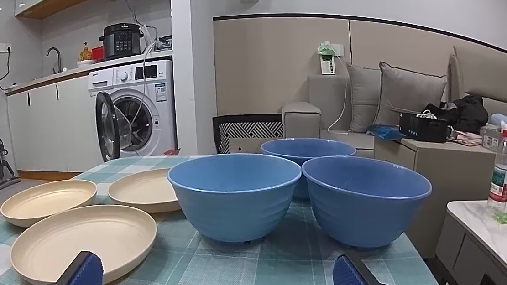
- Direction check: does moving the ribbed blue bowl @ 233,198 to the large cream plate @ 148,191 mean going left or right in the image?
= left
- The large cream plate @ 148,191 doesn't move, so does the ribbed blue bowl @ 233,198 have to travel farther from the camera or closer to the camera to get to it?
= farther
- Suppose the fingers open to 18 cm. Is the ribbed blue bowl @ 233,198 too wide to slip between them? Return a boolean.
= false
